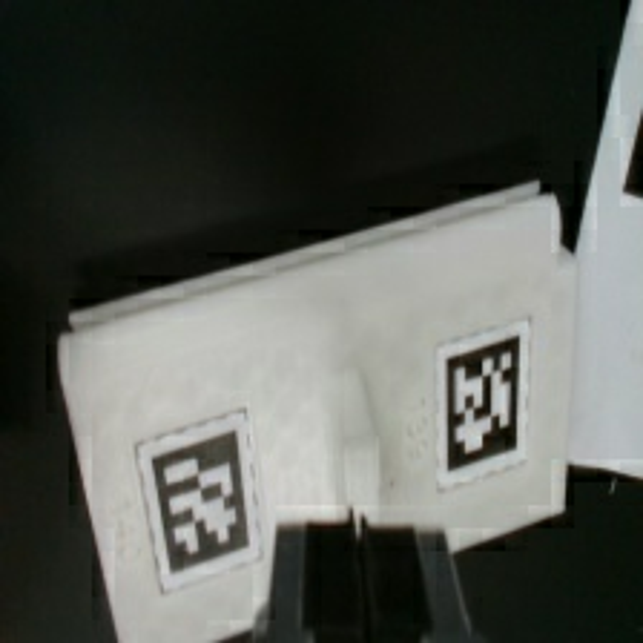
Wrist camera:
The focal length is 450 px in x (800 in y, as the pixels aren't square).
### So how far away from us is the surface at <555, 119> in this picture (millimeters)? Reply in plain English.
122mm.

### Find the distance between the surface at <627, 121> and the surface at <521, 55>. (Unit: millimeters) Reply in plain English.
It comes to 36mm.

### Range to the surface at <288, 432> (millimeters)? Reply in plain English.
Looks like 113mm.

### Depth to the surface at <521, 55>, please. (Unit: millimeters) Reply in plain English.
117mm, roughly.

